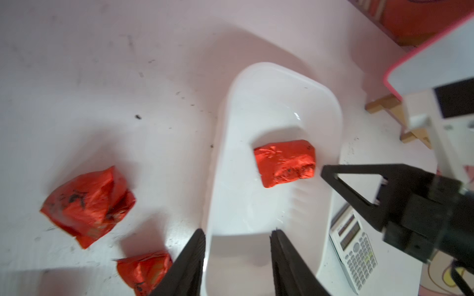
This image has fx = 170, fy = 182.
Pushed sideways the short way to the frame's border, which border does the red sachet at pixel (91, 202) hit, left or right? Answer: left
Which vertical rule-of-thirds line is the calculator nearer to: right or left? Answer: right
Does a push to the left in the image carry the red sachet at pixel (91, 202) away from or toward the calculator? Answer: away from
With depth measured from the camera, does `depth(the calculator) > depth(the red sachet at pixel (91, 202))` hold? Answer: yes
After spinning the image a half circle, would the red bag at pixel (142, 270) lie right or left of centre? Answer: right
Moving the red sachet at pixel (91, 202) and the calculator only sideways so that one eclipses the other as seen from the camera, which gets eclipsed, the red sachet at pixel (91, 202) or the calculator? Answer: the calculator
